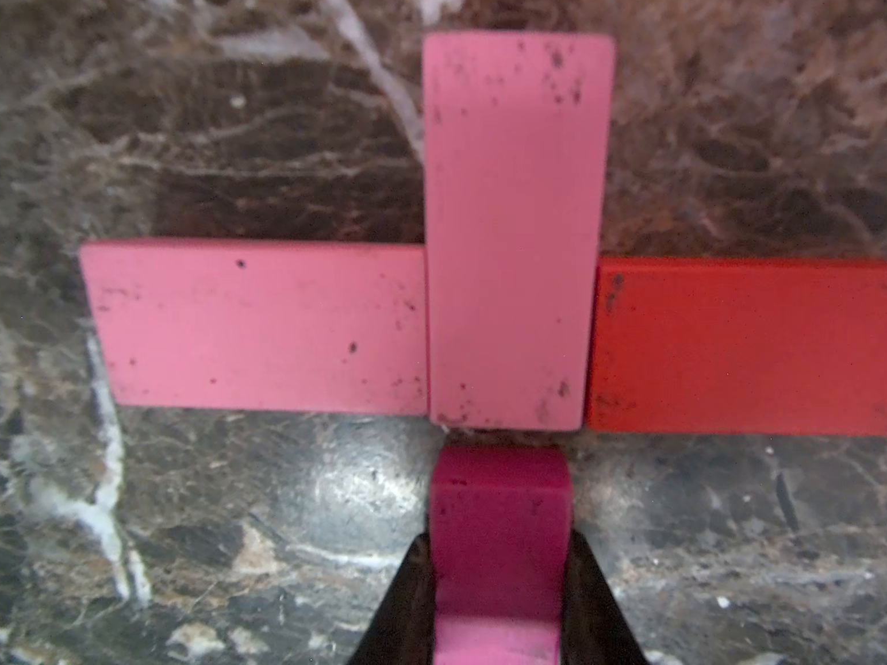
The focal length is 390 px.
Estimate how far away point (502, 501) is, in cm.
7.7
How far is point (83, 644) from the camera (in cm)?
11.0
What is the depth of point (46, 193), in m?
0.079
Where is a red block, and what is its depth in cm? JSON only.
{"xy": [771, 349], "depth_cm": 6.8}
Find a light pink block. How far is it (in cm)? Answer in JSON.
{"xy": [516, 226], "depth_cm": 6.3}
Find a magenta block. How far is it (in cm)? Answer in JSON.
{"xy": [499, 495], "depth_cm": 7.7}
